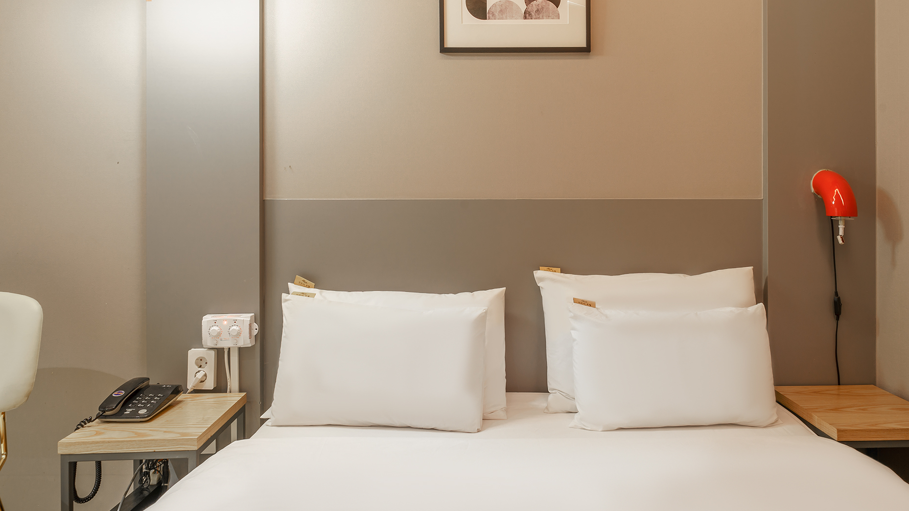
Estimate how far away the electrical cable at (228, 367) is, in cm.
207.0
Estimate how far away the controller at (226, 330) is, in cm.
206.0
